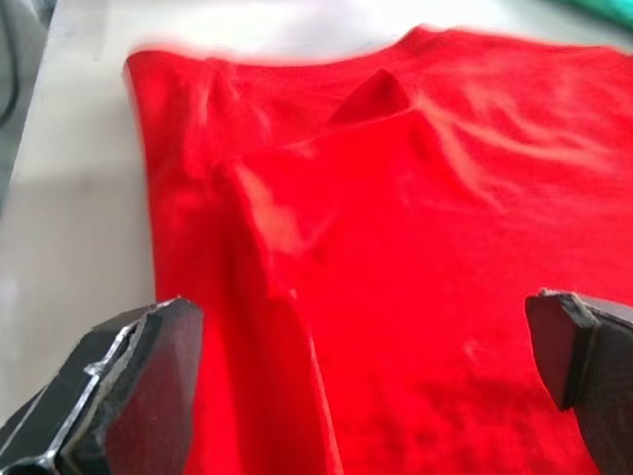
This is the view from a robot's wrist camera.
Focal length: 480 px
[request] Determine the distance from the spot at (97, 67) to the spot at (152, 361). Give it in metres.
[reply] 0.211 metres
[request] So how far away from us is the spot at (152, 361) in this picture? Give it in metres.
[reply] 0.071 metres
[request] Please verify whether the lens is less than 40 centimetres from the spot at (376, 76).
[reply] Yes
